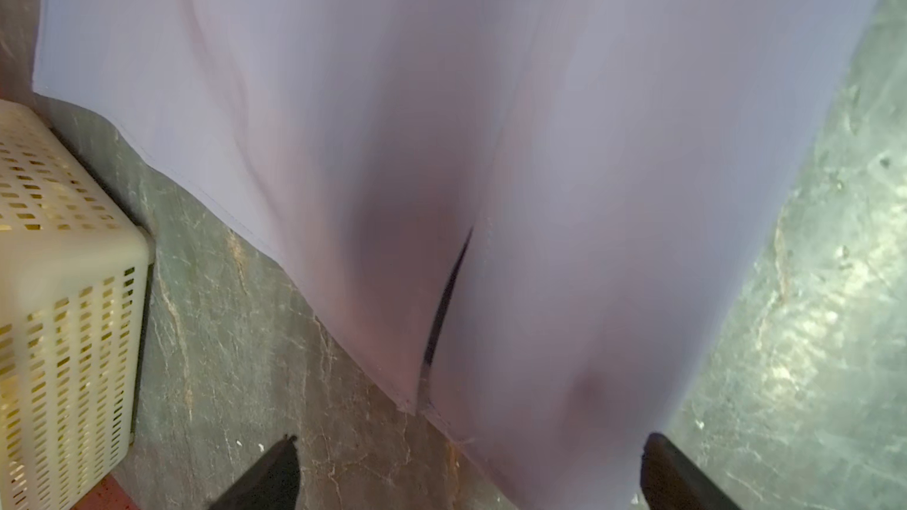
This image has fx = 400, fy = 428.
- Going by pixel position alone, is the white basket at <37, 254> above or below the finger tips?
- The white basket at <37, 254> appears above the finger tips in the photo.
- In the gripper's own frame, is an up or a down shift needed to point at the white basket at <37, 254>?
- It's down in the gripper's frame.
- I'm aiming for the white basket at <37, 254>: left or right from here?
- Left.
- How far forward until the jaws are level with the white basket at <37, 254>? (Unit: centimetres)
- That'd be 14.7 centimetres.
